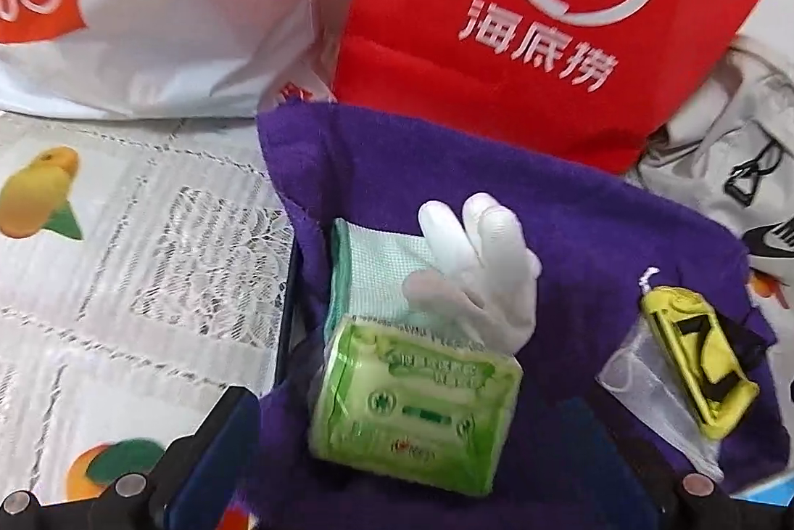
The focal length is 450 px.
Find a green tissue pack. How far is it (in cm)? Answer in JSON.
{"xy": [407, 406], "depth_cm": 15.1}
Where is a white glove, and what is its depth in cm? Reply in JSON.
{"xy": [484, 284], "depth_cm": 18.8}
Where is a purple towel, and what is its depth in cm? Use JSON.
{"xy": [367, 167], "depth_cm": 23.9}
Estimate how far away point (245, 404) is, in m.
0.102
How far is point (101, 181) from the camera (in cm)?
19.9
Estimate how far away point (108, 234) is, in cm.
18.8
